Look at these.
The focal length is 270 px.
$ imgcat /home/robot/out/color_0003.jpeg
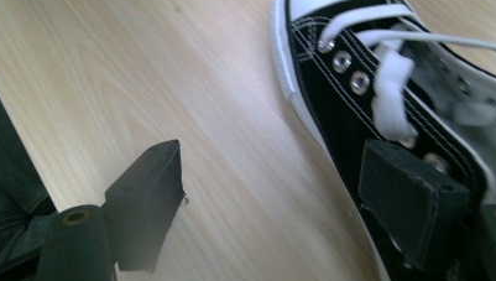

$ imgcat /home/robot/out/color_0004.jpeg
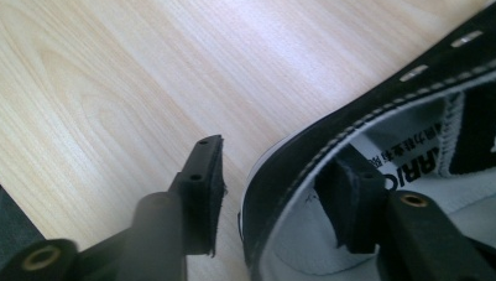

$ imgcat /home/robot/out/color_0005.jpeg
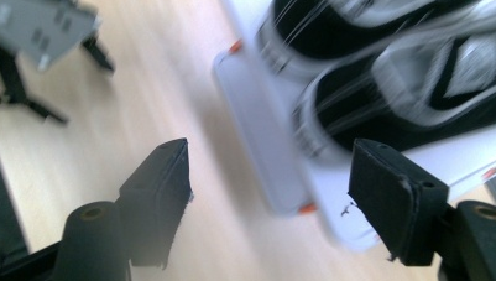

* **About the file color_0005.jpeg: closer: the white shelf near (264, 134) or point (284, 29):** point (284, 29)
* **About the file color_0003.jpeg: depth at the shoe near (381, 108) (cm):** 9.6
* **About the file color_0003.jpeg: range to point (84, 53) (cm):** 20.8
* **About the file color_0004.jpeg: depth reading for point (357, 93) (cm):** 14.0
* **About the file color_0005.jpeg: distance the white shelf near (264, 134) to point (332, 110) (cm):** 18.0
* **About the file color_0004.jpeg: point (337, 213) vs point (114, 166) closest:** point (337, 213)
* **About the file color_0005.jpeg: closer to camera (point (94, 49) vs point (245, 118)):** point (94, 49)
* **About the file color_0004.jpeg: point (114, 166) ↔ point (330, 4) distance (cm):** 14.8
